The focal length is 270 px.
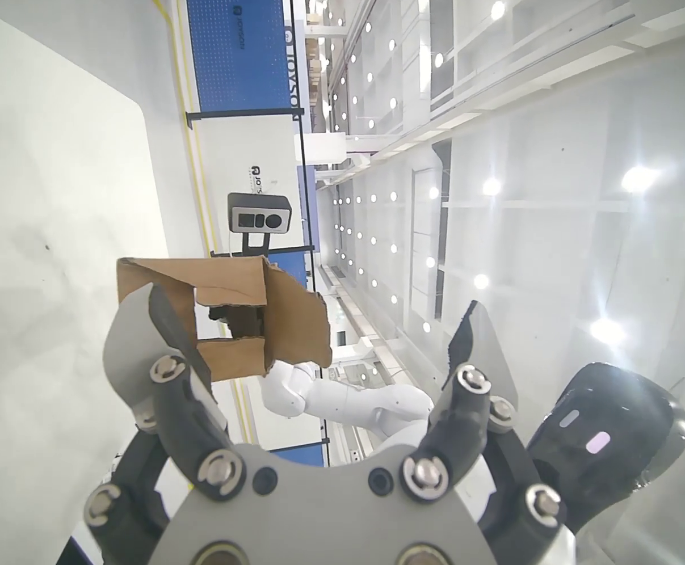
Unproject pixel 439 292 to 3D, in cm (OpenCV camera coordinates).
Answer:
(217.3, 23.8, 619.7)

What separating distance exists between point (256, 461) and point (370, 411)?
0.604m

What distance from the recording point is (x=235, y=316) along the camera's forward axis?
22.1 cm

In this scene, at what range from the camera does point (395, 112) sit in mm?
6396

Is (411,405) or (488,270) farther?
(488,270)

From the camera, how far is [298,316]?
0.145 metres

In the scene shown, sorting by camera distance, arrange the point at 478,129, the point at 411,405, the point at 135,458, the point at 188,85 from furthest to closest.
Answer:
1. the point at 478,129
2. the point at 188,85
3. the point at 411,405
4. the point at 135,458

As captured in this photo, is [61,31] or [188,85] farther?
[188,85]

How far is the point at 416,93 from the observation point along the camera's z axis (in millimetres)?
5609

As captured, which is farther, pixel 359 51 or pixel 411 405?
pixel 359 51

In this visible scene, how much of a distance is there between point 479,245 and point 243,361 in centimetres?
552.3

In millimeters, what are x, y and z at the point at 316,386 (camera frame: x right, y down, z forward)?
(-55, 226, 581)

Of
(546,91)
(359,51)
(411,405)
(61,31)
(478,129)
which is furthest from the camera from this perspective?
(359,51)

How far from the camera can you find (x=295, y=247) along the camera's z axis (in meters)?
3.154

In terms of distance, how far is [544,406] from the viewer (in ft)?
13.606

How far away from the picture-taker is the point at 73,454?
0.995 ft

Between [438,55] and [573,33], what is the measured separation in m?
2.573

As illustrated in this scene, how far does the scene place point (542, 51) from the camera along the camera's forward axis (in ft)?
11.194

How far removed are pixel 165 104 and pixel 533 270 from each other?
16.446 ft

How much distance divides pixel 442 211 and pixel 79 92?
6079 millimetres

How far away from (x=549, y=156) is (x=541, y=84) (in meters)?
0.960

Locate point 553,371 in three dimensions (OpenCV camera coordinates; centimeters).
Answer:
(314.4, 132.6, 402.6)

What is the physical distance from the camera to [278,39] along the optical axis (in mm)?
2568
